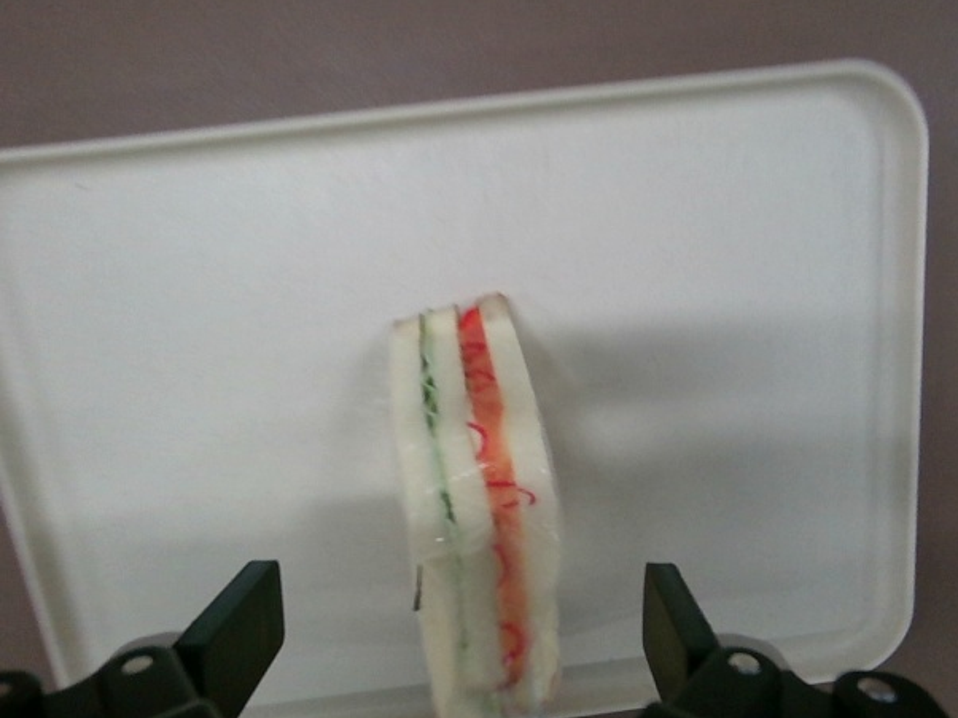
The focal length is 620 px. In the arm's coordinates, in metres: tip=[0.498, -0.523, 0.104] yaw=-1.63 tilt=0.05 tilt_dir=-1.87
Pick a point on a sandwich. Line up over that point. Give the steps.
Sandwich: at (478, 527)
Spot straight below the gripper: (469, 521)
Offset right in the image: about 0.003 m
Offset up in the image: about -0.002 m
Image right, in the arm's axes = (cos(yaw), sin(yaw)) = (cos(-1.63), sin(-1.63)) = (-0.059, -0.998)
Image up, in the arm's axes = (-sin(yaw), cos(yaw)) = (0.998, -0.059)
Move = offset right * image right + offset up * image up = 0.003 * (-0.059, -0.998) + (-0.002) * (0.998, -0.059) = (-0.002, -0.003) m
Target = tip + move = (0.498, -0.523) + (-0.002, -0.003) = (0.496, -0.526) m
Distance to move = sqrt((-0.002)^2 + (-0.003)^2) = 0.004 m
Already lined up (within 0.02 m)? 0.004 < 0.02, so yes
